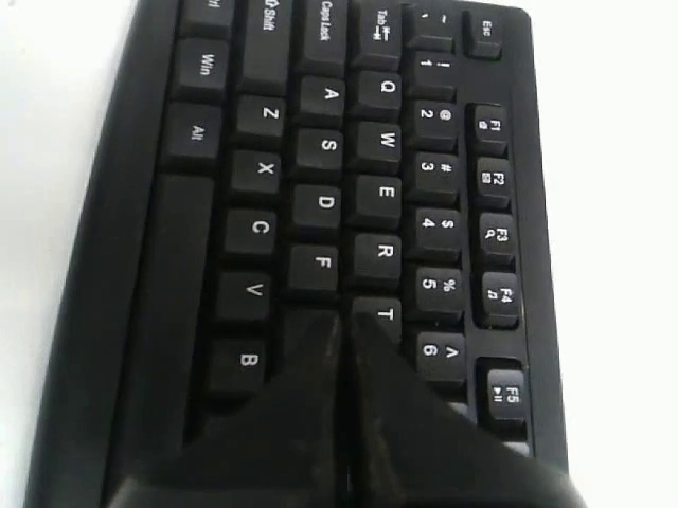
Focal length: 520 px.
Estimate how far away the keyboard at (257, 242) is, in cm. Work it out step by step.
Physical span ≈ 14.7 cm
Edges: (72, 257), (546, 220)
Span in pixels = √((546 − 72)² + (257 − 220)²) = 475 px
Depth = focal length × physical span ÷ span in pixels = 520 × 14.7 ÷ 475 = 16.1 cm
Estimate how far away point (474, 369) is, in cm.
15.4
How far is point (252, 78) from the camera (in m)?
0.168
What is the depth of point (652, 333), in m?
0.186
